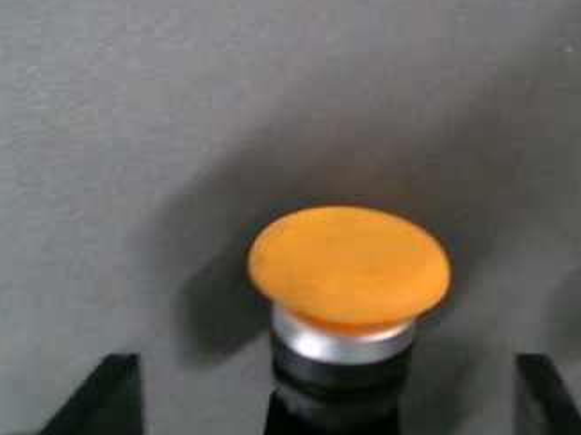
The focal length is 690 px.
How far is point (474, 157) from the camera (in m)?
0.149
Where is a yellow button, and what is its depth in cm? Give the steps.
Position in the image: (351, 270)
Edge pixels: (250, 270), (448, 270)
Size in the image = 448 - 250 = 198 px
True size ≈ 3.8 cm
Distance from the camera = focal length · true size / size in the image = 690 · 3.8 / 198 = 13.2 cm
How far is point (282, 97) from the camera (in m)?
0.145
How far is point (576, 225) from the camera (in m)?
0.154
